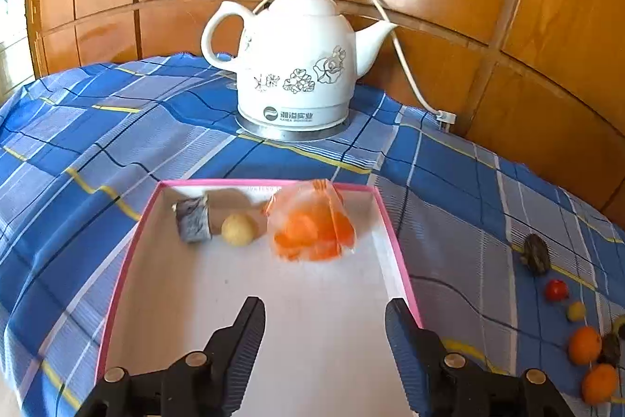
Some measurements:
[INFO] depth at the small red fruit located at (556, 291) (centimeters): 22.1
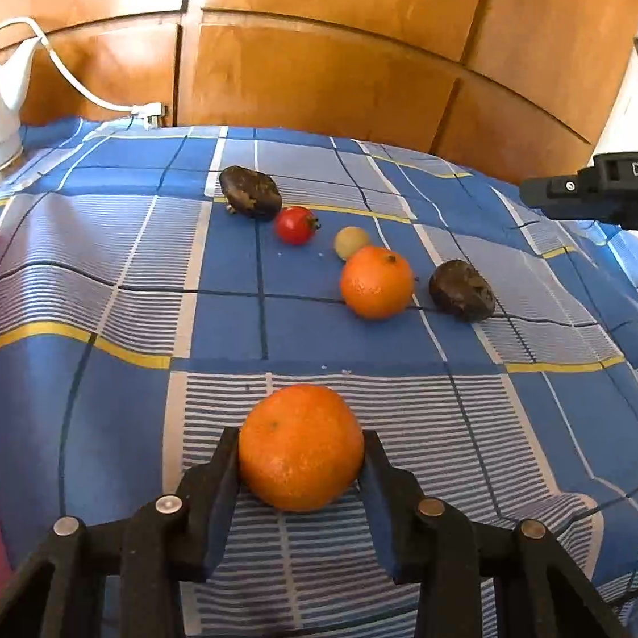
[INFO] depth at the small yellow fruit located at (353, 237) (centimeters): 21.0
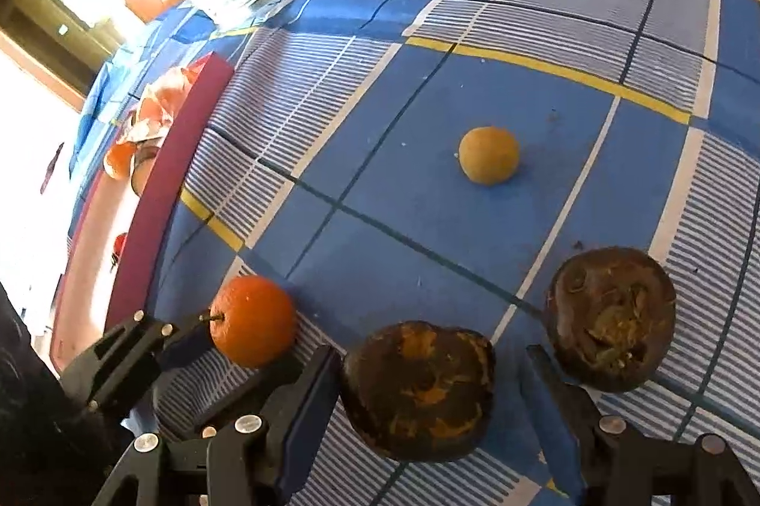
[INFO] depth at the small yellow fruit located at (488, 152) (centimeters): 13.6
